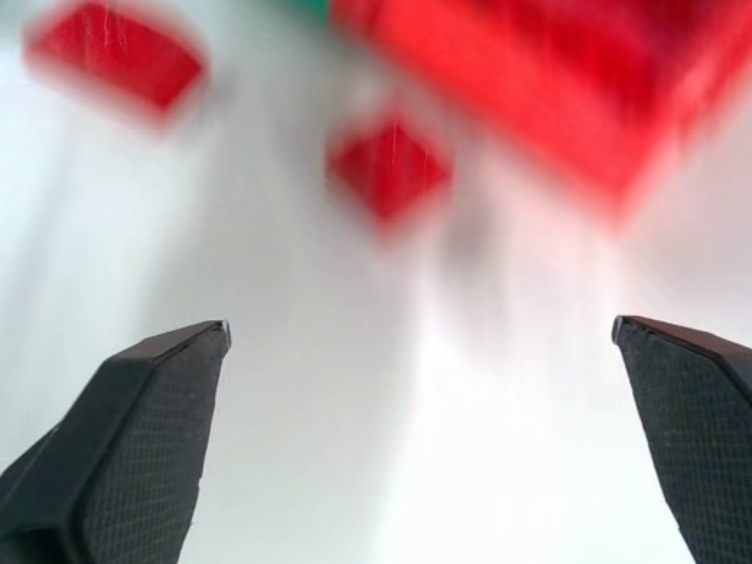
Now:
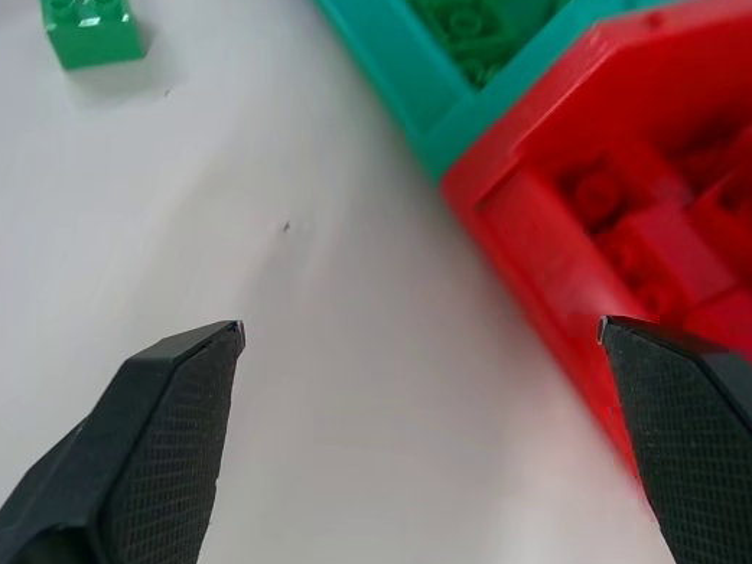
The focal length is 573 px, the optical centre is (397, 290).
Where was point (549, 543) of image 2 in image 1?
[517, 295]
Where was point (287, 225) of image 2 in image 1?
[193, 121]
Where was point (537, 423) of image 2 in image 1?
[475, 209]
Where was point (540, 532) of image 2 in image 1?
[507, 290]
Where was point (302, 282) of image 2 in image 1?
[226, 163]
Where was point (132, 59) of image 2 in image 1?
out of view
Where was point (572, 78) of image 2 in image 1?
out of view
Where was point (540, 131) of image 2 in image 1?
out of view
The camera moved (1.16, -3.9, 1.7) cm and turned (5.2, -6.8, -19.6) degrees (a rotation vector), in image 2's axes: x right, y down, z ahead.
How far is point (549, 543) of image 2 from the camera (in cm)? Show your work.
Match in image 1: (517, 295)
Lens distortion: small
Corrected for the turn = (517, 295) rotated by (-5.2, 6.8, 19.6) degrees = (572, 401)
Disparity in y = 401 − 543 = -142 px
Pixels from centre = 401 − 290 = 111 px
Depth = (focal length × move down − pixels from centre × move ahead) / disparity = (573 × (-3.9) − 111 × 1.7) / (-142) = (-2234.7 − 188.7) / (-142) = -2423.4 / (-142) = 17.1 cm
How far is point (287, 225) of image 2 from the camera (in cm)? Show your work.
Match in image 1: (193, 121)
Lens distortion: small
Corrected for the turn = (193, 121) rotated by (-5.2, 6.8, 19.6) degrees = (325, 135)
Disparity in y = 135 − 225 = -90 px
Pixels from centre = 135 − 290 = -155 px
Depth = (focal length × move down − pixels from centre × move ahead) / disparity = (573 × (-3.9) − (-155) × 1.7) / (-90) = (-2234.7 − (-263.5)) / (-90) = -1971.2 / (-90) = 21.9 cm
